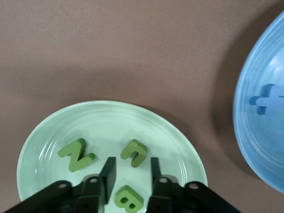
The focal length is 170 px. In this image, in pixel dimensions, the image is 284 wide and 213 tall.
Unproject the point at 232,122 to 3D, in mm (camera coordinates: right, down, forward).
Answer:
(92, 15, 177)

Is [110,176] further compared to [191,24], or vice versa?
[191,24]

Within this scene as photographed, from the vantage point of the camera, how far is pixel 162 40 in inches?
6.43

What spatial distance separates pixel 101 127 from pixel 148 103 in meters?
0.055

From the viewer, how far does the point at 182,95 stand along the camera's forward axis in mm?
174

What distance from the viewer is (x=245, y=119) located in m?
0.159

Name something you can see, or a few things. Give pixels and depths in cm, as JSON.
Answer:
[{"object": "pale green round plate", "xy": [45, 133], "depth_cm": 17.1}]

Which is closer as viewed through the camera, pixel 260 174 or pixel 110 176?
pixel 110 176

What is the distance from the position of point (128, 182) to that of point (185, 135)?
86mm

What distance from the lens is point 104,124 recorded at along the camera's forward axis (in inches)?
7.20

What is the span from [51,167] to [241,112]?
21.0cm

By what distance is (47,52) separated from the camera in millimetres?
174

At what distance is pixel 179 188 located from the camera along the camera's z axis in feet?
0.382

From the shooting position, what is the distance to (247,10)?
152 millimetres

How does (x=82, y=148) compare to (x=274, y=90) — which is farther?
(x=82, y=148)

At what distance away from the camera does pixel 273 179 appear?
163 mm

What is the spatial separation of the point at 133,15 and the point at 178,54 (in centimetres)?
5.6

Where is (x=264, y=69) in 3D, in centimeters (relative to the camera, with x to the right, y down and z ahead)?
(10.9, -3.5, 15.4)
